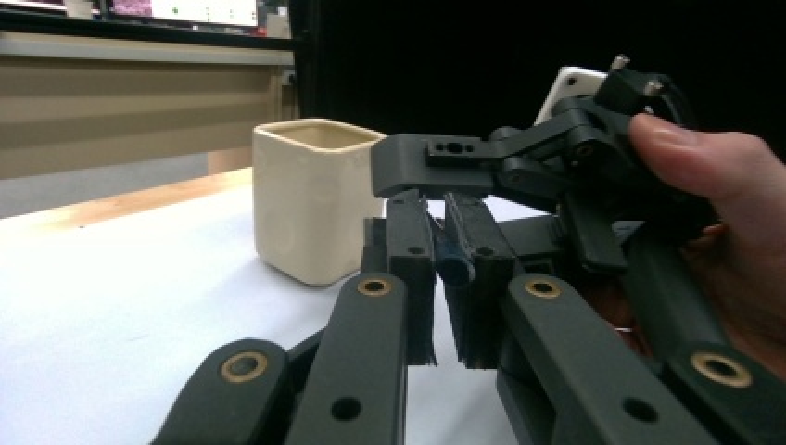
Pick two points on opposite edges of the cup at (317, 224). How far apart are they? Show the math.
Real span ~ 13.5 cm
Edge pixels: (317, 119), (317, 284)
Apparent span = 284 - 119 = 165 px
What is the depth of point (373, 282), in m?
0.08
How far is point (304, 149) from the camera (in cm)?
25.8
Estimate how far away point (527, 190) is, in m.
0.15
